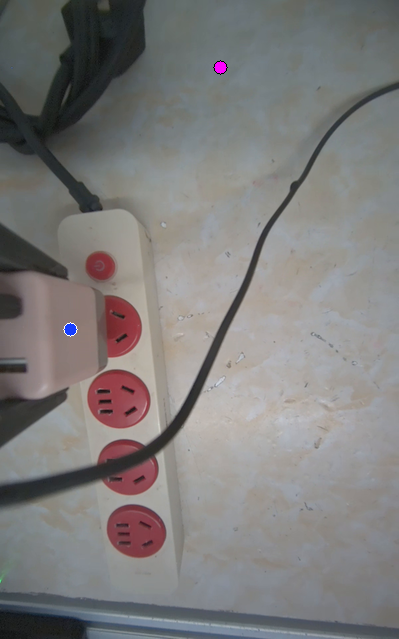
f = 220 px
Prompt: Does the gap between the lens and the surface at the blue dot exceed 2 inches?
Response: yes

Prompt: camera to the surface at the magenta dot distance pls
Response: Maybe 5.3 inches.

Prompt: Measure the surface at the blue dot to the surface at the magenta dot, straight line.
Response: Around 6.9 inches, point to point.

